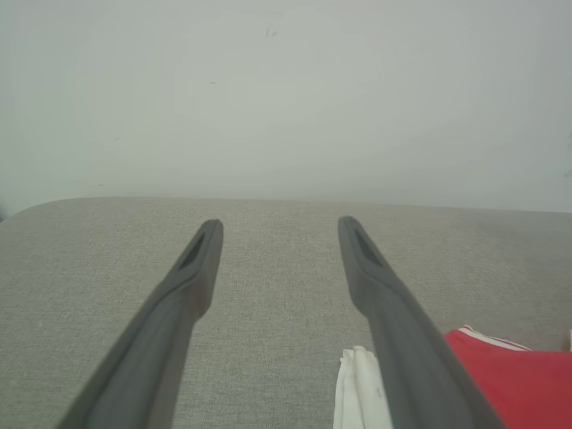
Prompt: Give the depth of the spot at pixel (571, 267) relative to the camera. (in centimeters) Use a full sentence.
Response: The spot at pixel (571, 267) sits 36.5 centimeters from the camera.

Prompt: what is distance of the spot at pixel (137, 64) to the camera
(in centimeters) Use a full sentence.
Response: From the viewpoint of this photo, the spot at pixel (137, 64) is 53.8 centimeters away.

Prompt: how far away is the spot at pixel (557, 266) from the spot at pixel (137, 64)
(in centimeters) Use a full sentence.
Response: As the crow flies, the spot at pixel (137, 64) to the spot at pixel (557, 266) is 74.6 centimeters.

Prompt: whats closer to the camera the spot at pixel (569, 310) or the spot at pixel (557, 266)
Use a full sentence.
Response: Comparing how far the spot at pixel (569, 310) and the spot at pixel (557, 266) are from the camera, the nearer is the spot at pixel (569, 310).

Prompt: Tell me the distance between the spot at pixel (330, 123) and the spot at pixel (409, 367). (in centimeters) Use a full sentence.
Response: From the spot at pixel (330, 123) to the spot at pixel (409, 367) it is 59.1 centimeters.

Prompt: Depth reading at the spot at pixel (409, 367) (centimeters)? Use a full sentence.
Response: The z-distance from the camera to the spot at pixel (409, 367) is 5.9 centimeters.

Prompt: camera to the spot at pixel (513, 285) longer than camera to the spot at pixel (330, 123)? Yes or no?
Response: no

